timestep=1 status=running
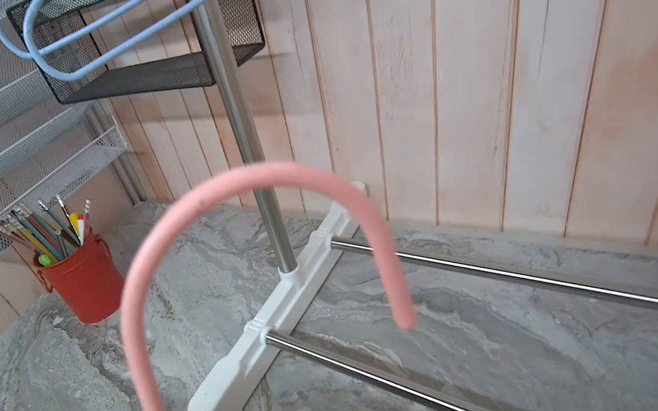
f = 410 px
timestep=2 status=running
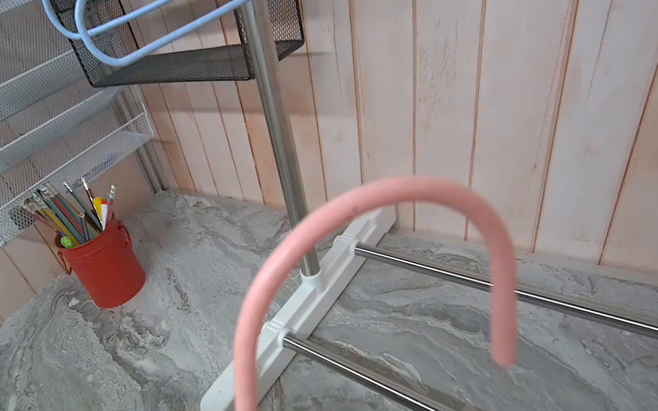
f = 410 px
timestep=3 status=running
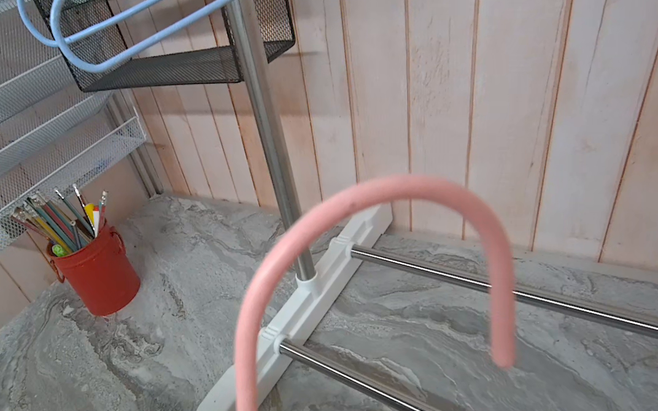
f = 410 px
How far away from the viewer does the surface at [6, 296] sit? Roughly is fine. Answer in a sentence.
In this image, the depth of the surface at [6, 296] is roughly 0.61 m.

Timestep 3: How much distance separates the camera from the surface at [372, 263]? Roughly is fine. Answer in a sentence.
Measured from the camera, the surface at [372, 263] is 0.56 m away.

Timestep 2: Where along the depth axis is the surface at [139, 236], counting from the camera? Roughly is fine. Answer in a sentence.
The camera is separated from the surface at [139, 236] by 0.73 m.

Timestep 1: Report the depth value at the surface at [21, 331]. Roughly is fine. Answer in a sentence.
The surface at [21, 331] lies at roughly 0.59 m from the camera.

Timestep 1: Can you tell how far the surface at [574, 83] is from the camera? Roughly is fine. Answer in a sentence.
The camera sees the surface at [574, 83] at a depth of 0.48 m.

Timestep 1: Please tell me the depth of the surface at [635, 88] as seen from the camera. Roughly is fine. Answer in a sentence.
In camera coordinates, the surface at [635, 88] has a depth of 0.46 m.

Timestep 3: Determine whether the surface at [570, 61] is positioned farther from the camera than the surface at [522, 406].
yes

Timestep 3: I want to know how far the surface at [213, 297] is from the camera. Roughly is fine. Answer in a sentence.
Measured from the camera, the surface at [213, 297] is 0.56 m away.

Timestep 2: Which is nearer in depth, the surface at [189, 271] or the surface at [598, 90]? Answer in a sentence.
Comparing the surface at [189, 271] and the surface at [598, 90], the smaller distance from the camera belongs to the surface at [598, 90].

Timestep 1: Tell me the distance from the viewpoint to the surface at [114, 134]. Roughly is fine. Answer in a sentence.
The surface at [114, 134] lies at roughly 0.73 m from the camera.

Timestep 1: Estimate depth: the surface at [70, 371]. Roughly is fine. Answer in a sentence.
Measured from the camera, the surface at [70, 371] is 0.50 m away.

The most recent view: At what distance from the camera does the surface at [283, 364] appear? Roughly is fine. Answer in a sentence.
The surface at [283, 364] is at a depth of 0.43 m.

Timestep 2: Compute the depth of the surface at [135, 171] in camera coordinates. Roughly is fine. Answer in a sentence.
The photo places the surface at [135, 171] at a depth of 0.81 m.

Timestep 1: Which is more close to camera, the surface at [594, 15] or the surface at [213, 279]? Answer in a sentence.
Of the surface at [594, 15] and the surface at [213, 279], the shallower in depth is the surface at [594, 15].

